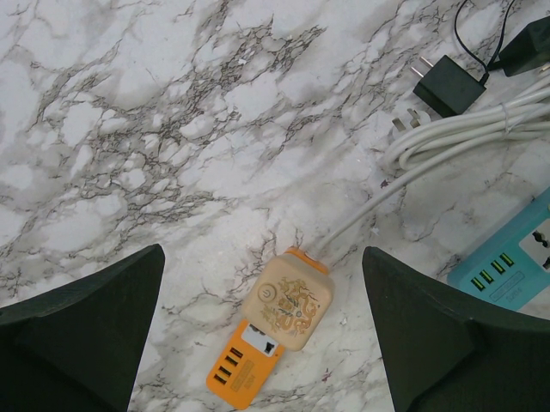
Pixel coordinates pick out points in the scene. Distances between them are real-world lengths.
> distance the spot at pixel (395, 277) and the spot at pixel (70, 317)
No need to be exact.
9cm
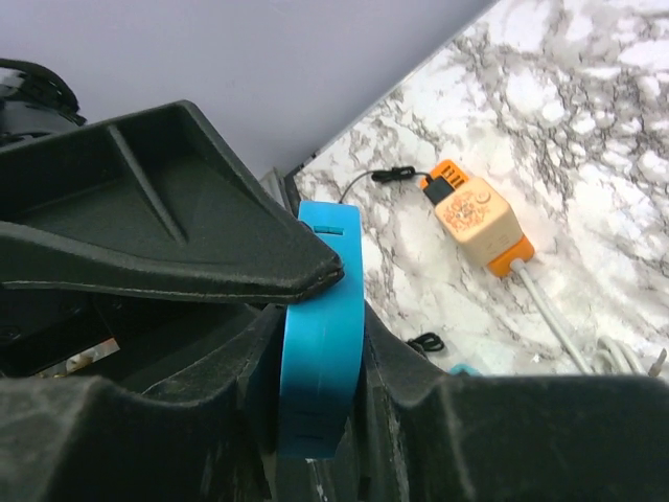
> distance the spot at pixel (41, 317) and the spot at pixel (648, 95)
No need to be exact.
54cm
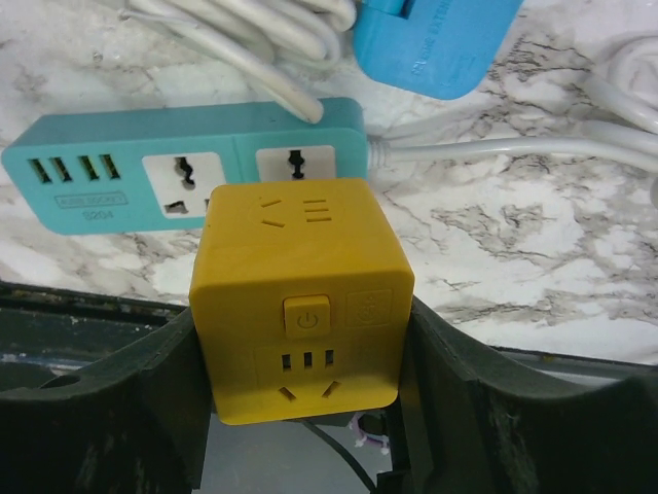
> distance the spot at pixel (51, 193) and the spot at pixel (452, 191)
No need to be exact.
20cm
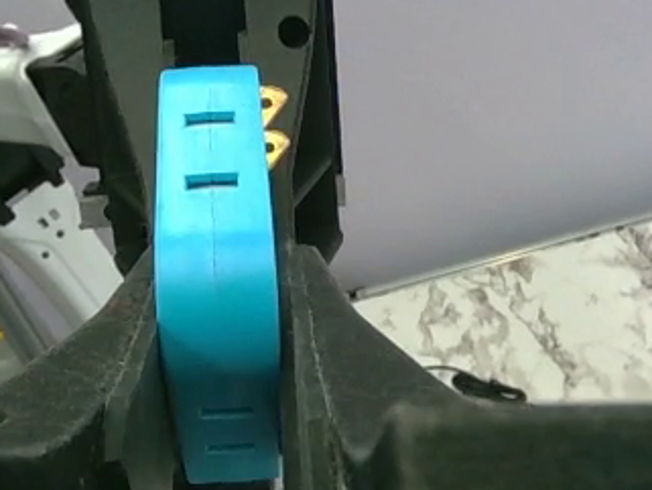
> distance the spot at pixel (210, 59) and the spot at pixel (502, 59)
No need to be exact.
64cm
